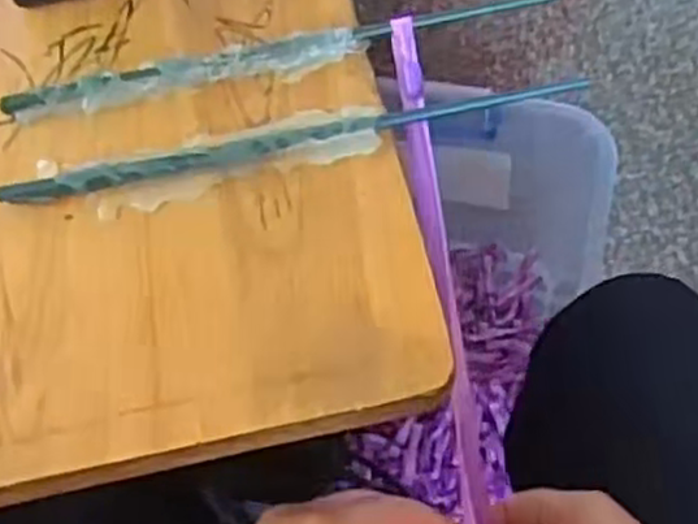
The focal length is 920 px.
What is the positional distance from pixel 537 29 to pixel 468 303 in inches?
20.01

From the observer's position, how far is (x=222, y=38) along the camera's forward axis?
15.78 inches

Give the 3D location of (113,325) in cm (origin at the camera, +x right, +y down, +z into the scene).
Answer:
(-8.6, 2.3, 33.3)

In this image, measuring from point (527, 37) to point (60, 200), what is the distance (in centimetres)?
112.5

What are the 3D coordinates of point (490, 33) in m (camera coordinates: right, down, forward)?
(0.212, -0.342, 1.383)

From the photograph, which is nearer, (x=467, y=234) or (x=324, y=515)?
(x=324, y=515)

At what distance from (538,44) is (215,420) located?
116.4 cm

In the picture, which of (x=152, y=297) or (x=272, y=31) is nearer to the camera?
(x=152, y=297)

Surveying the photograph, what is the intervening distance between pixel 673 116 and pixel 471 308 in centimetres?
44.0

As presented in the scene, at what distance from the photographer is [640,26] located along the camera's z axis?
1.361 m

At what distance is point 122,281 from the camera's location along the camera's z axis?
343 millimetres

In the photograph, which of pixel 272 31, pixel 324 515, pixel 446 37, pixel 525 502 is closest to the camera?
pixel 324 515

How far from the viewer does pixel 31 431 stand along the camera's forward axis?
0.313m

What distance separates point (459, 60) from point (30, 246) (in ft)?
3.517

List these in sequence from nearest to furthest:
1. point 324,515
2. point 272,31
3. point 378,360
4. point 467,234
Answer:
1. point 378,360
2. point 324,515
3. point 272,31
4. point 467,234

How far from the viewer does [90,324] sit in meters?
0.334

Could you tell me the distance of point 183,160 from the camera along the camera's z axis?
35.8cm

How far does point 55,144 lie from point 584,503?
288 mm

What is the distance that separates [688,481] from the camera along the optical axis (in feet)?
1.963

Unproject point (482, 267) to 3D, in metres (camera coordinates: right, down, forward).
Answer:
(0.163, 0.006, 1.122)

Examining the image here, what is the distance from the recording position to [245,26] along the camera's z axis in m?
0.404

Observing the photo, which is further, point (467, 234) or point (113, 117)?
point (467, 234)

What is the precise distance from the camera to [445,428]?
939mm
